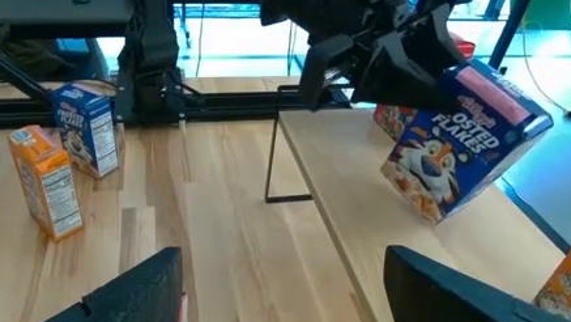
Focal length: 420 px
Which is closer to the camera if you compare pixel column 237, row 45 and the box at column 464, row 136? The box at column 464, row 136
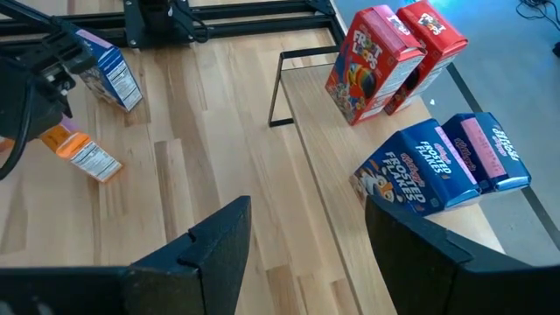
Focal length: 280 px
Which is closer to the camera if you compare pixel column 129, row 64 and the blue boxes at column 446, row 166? The blue boxes at column 446, row 166
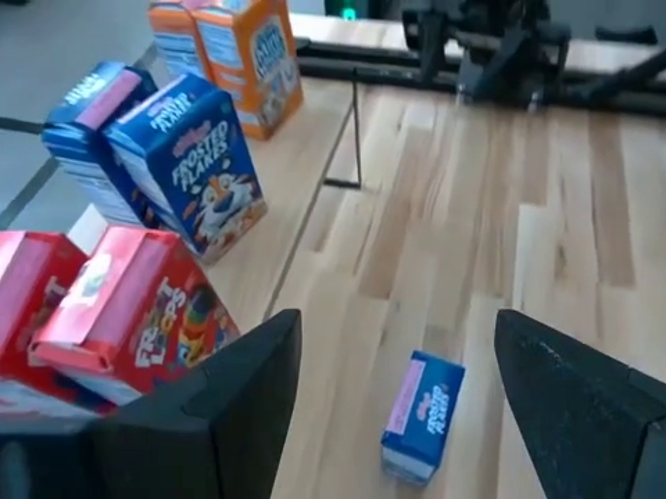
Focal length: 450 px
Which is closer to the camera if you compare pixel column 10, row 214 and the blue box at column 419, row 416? The blue box at column 419, row 416
